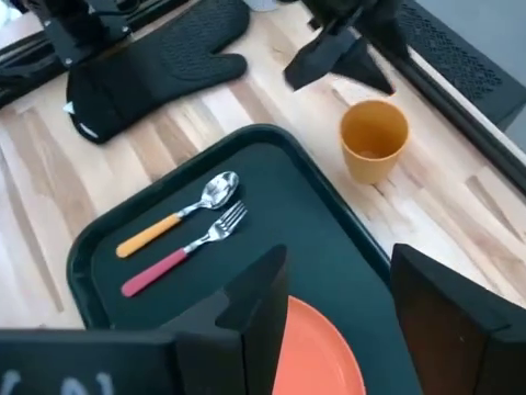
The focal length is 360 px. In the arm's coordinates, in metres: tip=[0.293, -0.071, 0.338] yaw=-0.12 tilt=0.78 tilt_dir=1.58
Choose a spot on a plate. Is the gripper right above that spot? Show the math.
Plate: pixel (318, 367)
Going straight down, the gripper lands at: (351, 333)
Error right in the image ≈ -0.040 m
Error up in the image ≈ -0.038 m
Image right, in the arm's axes = (cos(yaw), sin(yaw)) = (cos(-0.12), sin(-0.12)) = (0.993, -0.120)
Image up, in the arm's axes = (-sin(yaw), cos(yaw)) = (0.120, 0.993)
Move = error right × image right + error up × image up = -0.040 × (0.993, -0.120) + (-0.038) × (0.120, 0.993) = (-0.044, -0.033) m
Goal = tip + move = (0.293, -0.071) + (-0.044, -0.033) = (0.249, -0.104) m
Distance to move = √((-0.044)² + (-0.033)²) = 0.055 m
Lined up (within 0.02 m)? 0.055 ≥ 0.02, so no
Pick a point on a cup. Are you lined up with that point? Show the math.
Cup: pixel (374, 121)
Going straight down, the gripper lands at: (351, 333)
Error right in the image ≈ 0.043 m
Error up in the image ≈ 0.251 m
Image right, in the arm's axes = (cos(yaw), sin(yaw)) = (cos(-0.12), sin(-0.12)) = (0.993, -0.120)
Image up, in the arm's axes = (-sin(yaw), cos(yaw)) = (0.120, 0.993)
Move = error right × image right + error up × image up = 0.043 × (0.993, -0.120) + 0.251 × (0.120, 0.993) = (0.073, 0.244) m
Goal = tip + move = (0.293, -0.071) + (0.073, 0.244) = (0.366, 0.173) m
Distance to move = √(0.073² + 0.244²) = 0.255 m
Lined up (within 0.02 m)? 0.255 ≥ 0.02, so no
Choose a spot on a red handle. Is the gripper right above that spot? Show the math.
Red handle: pixel (138, 283)
Going straight down, the gripper lands at: (351, 333)
Error right in the image ≈ -0.278 m
Error up in the image ≈ 0.062 m
Image right, in the arm's axes = (cos(yaw), sin(yaw)) = (cos(-0.12), sin(-0.12)) = (0.993, -0.120)
Image up, in the arm's axes = (-sin(yaw), cos(yaw)) = (0.120, 0.993)
Move = error right × image right + error up × image up = -0.278 × (0.993, -0.120) + 0.062 × (0.120, 0.993) = (-0.269, 0.095) m
Goal = tip + move = (0.293, -0.071) + (-0.269, 0.095) = (0.024, 0.024) m
Distance to move = √((-0.269)² + 0.095²) = 0.285 m
Lined up (within 0.02 m)? 0.285 ≥ 0.02, so no
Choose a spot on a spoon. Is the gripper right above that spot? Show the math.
Spoon: pixel (218, 190)
Going straight down, the gripper lands at: (351, 333)
Error right in the image ≈ -0.176 m
Error up in the image ≈ 0.189 m
Image right, in the arm's axes = (cos(yaw), sin(yaw)) = (cos(-0.12), sin(-0.12)) = (0.993, -0.120)
Image up, in the arm's axes = (-sin(yaw), cos(yaw)) = (0.120, 0.993)
Move = error right × image right + error up × image up = -0.176 × (0.993, -0.120) + 0.189 × (0.120, 0.993) = (-0.152, 0.209) m
Goal = tip + move = (0.293, -0.071) + (-0.152, 0.209) = (0.141, 0.138) m
Distance to move = √((-0.152)² + 0.209²) = 0.258 m
Lined up (within 0.02 m)? 0.258 ≥ 0.02, so no
